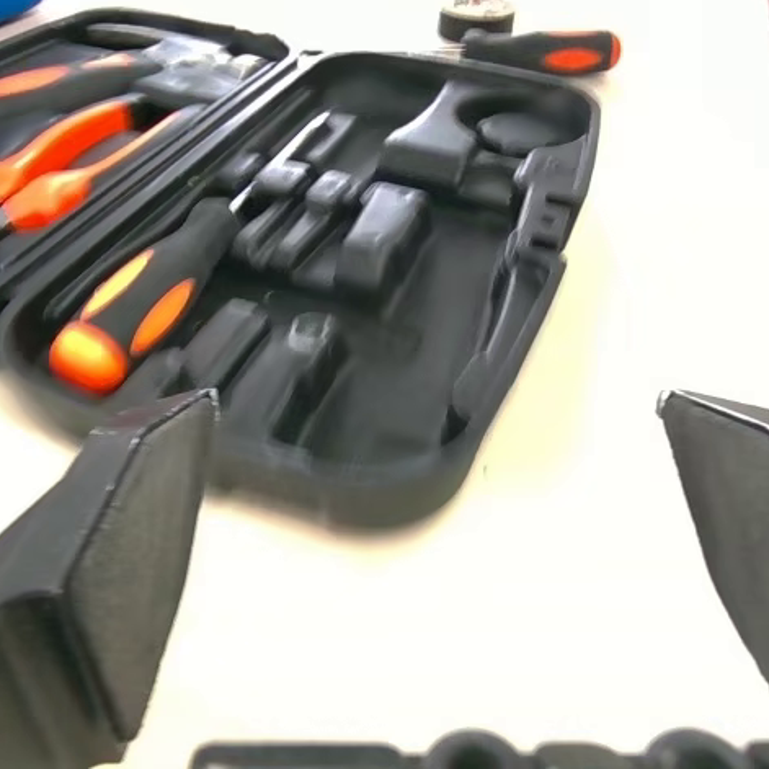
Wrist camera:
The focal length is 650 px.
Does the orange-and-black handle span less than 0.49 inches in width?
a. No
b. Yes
a
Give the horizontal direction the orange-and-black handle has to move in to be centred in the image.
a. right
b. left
a
